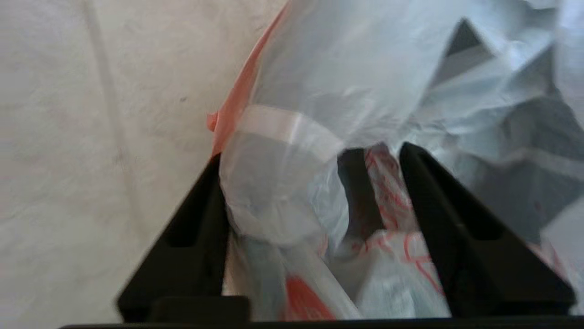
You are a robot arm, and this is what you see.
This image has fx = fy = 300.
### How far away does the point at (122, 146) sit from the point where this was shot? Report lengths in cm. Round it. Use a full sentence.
From the lens, the point at (122, 146) is about 37 cm away.

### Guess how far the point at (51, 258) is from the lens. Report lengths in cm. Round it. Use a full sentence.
The distance from the camera to the point at (51, 258) is 35 cm.

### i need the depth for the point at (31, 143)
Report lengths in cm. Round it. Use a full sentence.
From the viewpoint of this photo, the point at (31, 143) is 34 cm away.

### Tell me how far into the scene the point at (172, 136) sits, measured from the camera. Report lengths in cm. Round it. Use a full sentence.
The distance from the camera to the point at (172, 136) is 37 cm.

